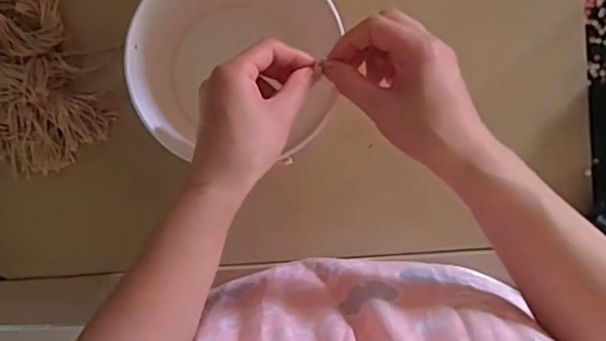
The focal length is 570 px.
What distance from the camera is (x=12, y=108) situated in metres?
0.51

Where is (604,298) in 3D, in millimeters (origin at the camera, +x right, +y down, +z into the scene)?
(173, 75, 381)

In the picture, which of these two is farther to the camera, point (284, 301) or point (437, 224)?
point (437, 224)

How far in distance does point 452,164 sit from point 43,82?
36.5 cm

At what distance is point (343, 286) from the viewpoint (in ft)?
1.52

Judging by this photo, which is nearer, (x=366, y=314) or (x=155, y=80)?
(x=366, y=314)

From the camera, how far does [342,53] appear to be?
41.5 cm

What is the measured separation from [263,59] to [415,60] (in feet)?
0.32

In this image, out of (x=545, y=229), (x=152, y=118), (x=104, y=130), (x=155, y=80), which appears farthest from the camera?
(x=104, y=130)

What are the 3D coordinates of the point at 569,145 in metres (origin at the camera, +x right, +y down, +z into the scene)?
(0.241, -0.024, 0.592)

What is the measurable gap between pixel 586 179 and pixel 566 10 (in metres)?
0.16

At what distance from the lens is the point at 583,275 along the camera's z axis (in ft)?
1.25

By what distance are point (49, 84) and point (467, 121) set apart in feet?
1.22

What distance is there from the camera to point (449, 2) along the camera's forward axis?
1.842ft

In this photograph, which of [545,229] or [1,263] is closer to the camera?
[545,229]

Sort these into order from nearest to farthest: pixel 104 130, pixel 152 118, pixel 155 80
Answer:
pixel 152 118
pixel 155 80
pixel 104 130

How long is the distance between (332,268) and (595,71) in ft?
1.04

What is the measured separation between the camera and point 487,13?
56.2 centimetres

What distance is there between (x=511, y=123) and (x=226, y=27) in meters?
0.28

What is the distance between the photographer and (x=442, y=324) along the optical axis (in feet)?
1.26

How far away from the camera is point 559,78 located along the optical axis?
1.901ft

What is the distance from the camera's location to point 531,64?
1.882 feet

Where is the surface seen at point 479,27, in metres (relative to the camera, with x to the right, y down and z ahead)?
(0.157, -0.132, 0.566)
